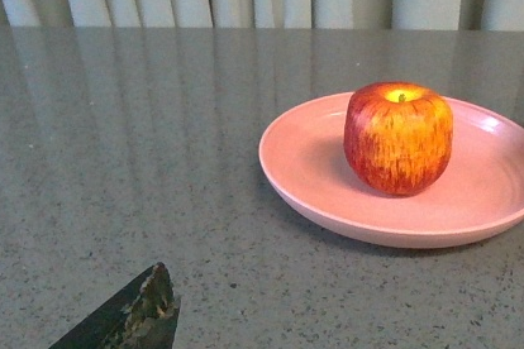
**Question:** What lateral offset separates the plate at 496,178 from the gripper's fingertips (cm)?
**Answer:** Just about 10.8cm right.

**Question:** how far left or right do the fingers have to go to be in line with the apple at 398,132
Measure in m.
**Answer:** Probably 0.032m right.

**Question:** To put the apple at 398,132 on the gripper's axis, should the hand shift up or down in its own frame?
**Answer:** Move the gripper down.

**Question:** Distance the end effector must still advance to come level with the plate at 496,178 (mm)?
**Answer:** Roughly 221mm.

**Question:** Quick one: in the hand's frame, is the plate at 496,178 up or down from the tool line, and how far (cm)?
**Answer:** Move the gripper 11.5cm down.

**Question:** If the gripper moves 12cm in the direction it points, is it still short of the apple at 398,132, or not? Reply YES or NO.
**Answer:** YES.

